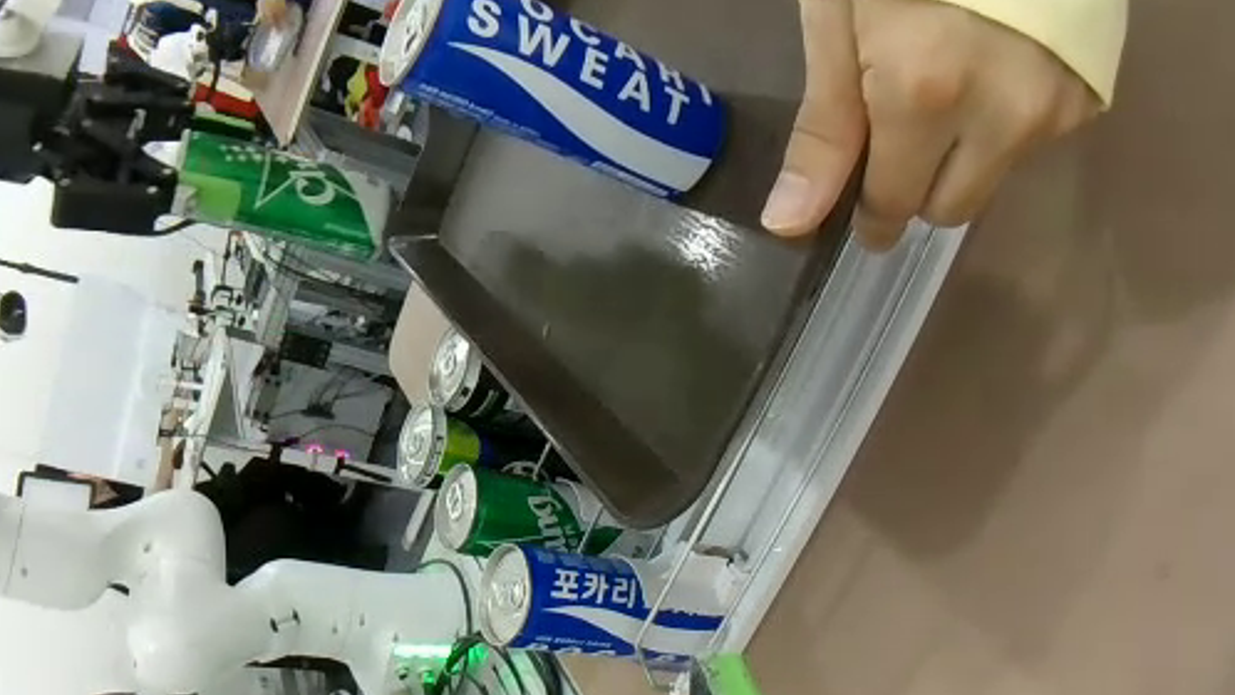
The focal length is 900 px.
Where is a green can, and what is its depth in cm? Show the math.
Position in the image: (489, 510)
Opposite edges: (436, 505), (617, 536)
Size in pixels = √((617 - 436)² + (536 - 505)²) = 184 px
Physical size ≈ 10.9 cm
Distance from the camera = focal length × physical size / size in pixels = 900 × 10.9 / 184 = 53.3 cm
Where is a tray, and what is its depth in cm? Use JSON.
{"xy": [633, 316], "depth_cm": 38.4}
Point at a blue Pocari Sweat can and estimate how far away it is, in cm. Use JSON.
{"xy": [472, 45], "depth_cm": 28.8}
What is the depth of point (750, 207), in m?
0.325
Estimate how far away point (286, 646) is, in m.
0.965
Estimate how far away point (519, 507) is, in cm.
50.6
